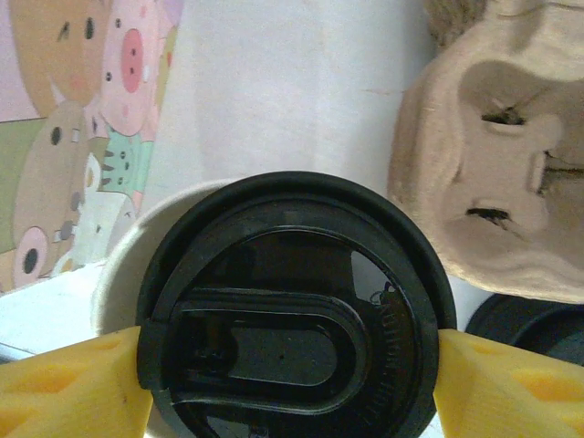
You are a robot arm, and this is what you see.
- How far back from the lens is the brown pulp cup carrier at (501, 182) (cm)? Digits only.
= 17.5
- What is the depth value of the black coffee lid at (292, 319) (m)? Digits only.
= 0.084
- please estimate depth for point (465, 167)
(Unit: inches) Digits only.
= 6.8
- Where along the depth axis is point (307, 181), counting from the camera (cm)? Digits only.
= 9.2
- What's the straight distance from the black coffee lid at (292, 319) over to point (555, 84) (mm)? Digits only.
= 146
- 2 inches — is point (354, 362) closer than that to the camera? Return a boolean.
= False
